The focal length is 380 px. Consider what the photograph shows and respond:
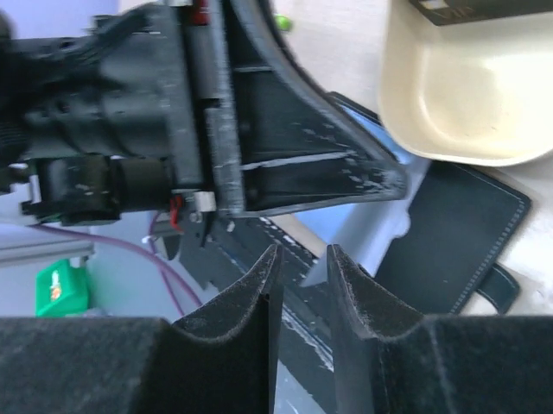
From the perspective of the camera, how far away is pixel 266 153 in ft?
0.540

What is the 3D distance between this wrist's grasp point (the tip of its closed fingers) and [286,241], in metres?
0.179

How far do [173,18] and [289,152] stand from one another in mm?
67

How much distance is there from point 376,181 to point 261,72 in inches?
2.70

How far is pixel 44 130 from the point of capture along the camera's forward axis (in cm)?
17.6

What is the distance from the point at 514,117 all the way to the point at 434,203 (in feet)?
0.206

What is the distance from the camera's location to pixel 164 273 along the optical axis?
50.5cm

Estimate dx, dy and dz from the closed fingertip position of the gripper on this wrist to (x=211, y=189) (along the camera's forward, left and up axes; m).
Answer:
(0.016, 0.039, 0.025)

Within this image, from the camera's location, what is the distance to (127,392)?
0.032 m

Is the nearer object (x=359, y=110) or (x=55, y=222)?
(x=359, y=110)

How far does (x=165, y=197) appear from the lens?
1.465 feet

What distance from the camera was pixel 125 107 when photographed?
0.540 ft

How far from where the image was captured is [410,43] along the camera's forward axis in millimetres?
213

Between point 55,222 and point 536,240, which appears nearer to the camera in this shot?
point 536,240

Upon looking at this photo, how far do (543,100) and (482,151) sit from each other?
1.44 inches

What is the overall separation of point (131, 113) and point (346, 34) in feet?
0.558

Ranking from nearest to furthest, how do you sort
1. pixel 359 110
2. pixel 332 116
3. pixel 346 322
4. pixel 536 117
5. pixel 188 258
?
1. pixel 346 322
2. pixel 332 116
3. pixel 536 117
4. pixel 359 110
5. pixel 188 258

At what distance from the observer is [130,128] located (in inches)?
6.70

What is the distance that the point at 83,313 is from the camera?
2.390 feet

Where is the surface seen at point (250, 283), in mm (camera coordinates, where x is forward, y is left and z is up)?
(103, 7, -21)

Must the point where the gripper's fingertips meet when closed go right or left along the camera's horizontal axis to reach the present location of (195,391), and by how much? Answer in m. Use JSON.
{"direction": "left", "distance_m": 0.022}

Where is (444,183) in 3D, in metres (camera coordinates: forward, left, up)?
(0.212, -0.098, 0.014)

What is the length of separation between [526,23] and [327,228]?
0.172 metres

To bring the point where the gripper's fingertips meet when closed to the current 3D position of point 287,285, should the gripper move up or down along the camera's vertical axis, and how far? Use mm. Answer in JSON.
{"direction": "down", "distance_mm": 52}

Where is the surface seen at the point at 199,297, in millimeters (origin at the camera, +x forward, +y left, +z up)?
(449, 90, -107)

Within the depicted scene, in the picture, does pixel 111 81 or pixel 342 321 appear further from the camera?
pixel 111 81

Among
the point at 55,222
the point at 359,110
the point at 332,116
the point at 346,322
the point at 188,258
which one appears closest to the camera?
the point at 346,322
